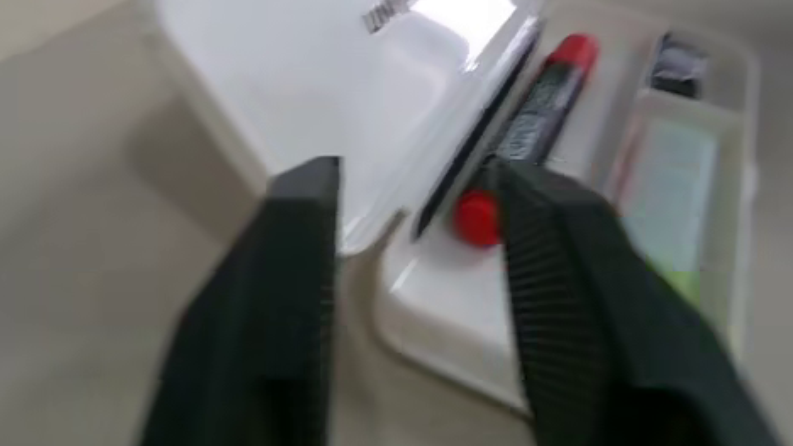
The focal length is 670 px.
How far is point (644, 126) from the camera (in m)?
0.23
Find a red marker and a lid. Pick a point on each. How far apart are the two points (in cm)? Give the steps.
Red marker: pixel (531, 134), depth ≈ 20.7 cm
Lid: pixel (349, 24), depth ≈ 19.2 cm
Difference across the image ≈ 6.4 cm
Depth difference = 20.7 - 19.2 = 1.5 cm
Straight-line distance = √(difference across the image² + depth difference²) = √(6.4² + 1.5²) = 6.6 cm
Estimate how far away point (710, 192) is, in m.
0.21
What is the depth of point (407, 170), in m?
0.20
